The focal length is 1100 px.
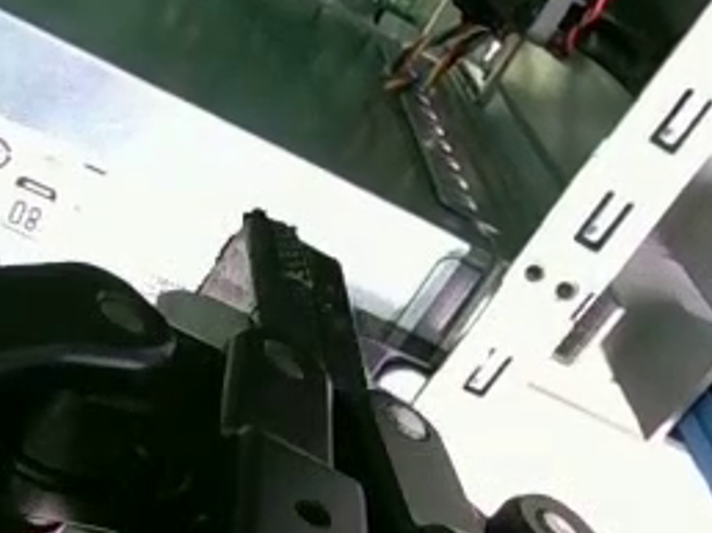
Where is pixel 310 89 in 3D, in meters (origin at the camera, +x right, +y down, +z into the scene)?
(-0.011, -0.040, 0.258)

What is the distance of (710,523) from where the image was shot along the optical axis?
47.3cm

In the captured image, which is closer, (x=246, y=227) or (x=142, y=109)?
(x=246, y=227)

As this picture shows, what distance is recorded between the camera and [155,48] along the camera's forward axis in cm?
22.4

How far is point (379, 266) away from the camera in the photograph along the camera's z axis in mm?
225

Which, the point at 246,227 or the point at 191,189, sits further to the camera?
the point at 191,189

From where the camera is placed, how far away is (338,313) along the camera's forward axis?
0.495ft

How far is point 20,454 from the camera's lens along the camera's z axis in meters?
0.107

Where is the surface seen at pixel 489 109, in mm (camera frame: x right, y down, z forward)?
(35, -42, 306)

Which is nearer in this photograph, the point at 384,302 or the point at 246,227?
the point at 246,227

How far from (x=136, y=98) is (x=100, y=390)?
10.6cm

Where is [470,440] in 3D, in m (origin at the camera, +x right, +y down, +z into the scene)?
(0.023, 0.036, 0.231)

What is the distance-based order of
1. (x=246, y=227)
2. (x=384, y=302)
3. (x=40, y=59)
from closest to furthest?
(x=246, y=227) → (x=40, y=59) → (x=384, y=302)

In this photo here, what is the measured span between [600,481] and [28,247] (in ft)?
1.006

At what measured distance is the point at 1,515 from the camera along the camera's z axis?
106 mm

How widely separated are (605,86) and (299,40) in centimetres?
9.1

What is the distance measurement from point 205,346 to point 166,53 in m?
0.113

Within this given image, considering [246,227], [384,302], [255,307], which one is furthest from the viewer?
[384,302]

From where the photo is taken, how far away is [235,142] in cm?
21.1

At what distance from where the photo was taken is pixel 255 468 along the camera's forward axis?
0.097 meters

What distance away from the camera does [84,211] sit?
215 mm

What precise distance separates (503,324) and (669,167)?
0.136ft

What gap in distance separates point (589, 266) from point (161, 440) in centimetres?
12.0
